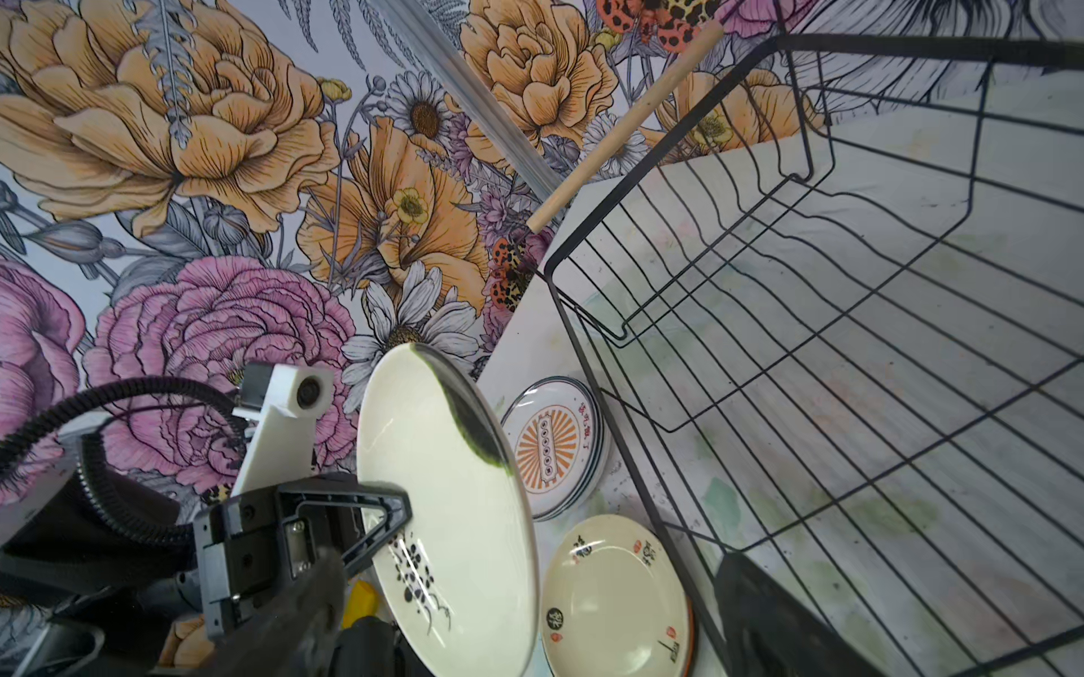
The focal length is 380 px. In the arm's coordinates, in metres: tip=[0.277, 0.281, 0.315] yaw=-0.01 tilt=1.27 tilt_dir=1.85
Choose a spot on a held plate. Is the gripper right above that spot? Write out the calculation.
Held plate: pixel (447, 469)
Where the gripper would land: (810, 648)
Error right in the image ≈ -0.066 m
Error up in the image ≈ 0.052 m
Image right, in the arm's axes = (cos(yaw), sin(yaw)) = (cos(-0.01), sin(-0.01)) = (1.000, -0.010)
Image up, in the arm's axes = (-sin(yaw), cos(yaw)) = (0.010, 1.000)
Move = error right · image right + error up · image up = -0.066 · (1.000, -0.010) + 0.052 · (0.010, 1.000) = (-0.065, 0.053) m
Goal = tip + move = (0.277, 0.281) + (-0.065, 0.053) = (0.212, 0.334) m
Distance to move = √((-0.065)² + 0.053²) = 0.084 m
Lined up (within 0.02 m)? 0.084 ≥ 0.02, so no
